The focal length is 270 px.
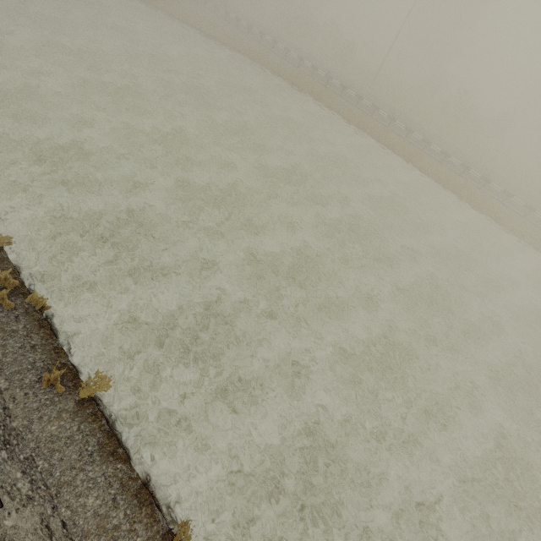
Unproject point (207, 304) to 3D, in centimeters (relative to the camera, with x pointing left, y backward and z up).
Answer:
(230, -987, -125)

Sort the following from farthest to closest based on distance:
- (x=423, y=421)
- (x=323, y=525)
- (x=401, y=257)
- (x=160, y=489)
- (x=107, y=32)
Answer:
(x=107, y=32), (x=401, y=257), (x=423, y=421), (x=323, y=525), (x=160, y=489)

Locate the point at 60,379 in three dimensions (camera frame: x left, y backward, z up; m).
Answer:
(5.02, -6.47, -2.60)

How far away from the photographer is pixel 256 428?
26.0 feet

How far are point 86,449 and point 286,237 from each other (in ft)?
34.5

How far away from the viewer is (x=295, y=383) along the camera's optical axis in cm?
909

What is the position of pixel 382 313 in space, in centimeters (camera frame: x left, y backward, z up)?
(-503, -1215, -192)

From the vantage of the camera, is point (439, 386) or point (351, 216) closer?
point (439, 386)

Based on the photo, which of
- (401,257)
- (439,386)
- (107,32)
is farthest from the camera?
(107,32)

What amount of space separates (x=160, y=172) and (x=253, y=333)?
31.1 feet

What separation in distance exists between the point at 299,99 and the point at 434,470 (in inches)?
1093

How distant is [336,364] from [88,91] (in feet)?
65.7

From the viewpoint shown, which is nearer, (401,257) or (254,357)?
(254,357)

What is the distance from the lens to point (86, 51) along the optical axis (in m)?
18.5

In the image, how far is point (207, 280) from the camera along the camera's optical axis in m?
10.5

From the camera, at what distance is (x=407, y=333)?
1183 cm

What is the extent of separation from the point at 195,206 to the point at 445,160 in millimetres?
24242

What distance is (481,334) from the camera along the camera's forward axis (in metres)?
13.1

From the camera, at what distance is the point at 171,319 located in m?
9.13

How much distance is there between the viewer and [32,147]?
1192 cm

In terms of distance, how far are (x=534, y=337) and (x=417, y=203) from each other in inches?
413

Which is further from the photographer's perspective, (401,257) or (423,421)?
(401,257)
